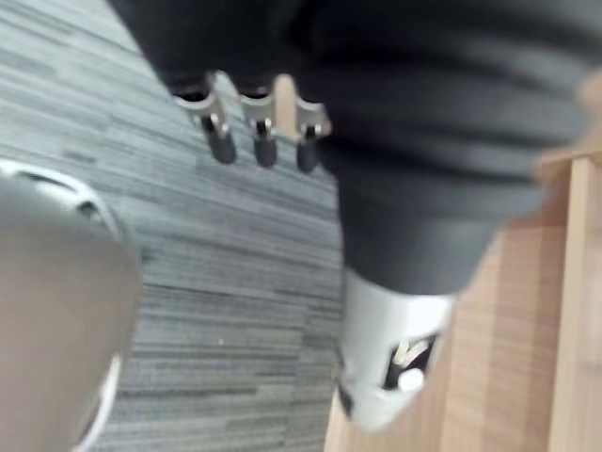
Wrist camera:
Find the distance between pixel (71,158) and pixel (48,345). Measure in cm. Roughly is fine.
Approximately 48 cm.
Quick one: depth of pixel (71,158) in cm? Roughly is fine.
Approximately 47 cm.
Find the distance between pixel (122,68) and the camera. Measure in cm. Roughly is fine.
Approximately 51 cm.
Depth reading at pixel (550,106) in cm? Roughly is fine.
Approximately 5 cm.
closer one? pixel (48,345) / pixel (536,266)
Pixel (48,345).
